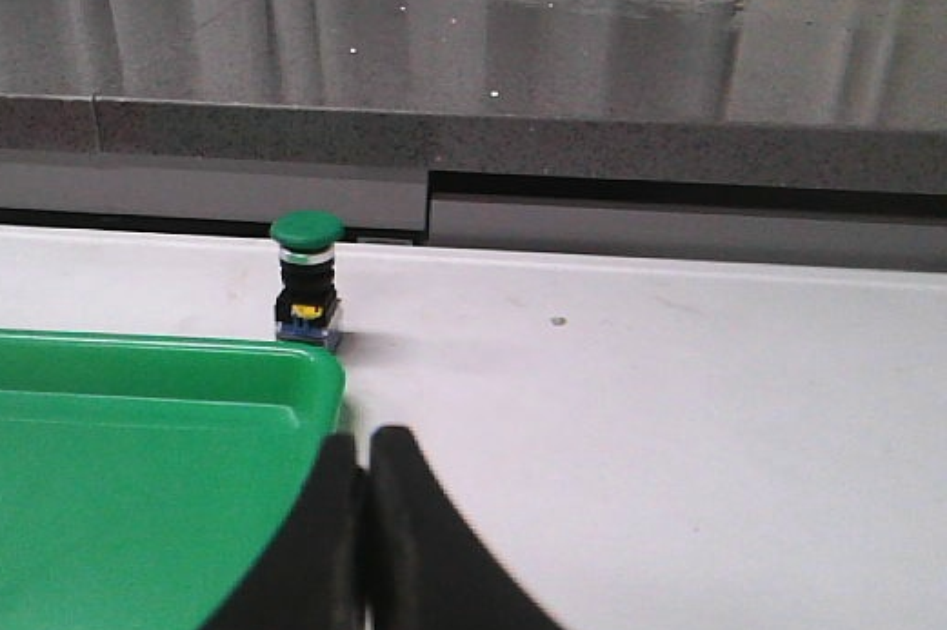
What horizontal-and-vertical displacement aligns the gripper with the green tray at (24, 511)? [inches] left by 5.6 inches, down by 6.3 inches
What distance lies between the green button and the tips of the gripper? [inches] 13.5 inches
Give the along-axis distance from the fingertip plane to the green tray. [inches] 8.6 inches
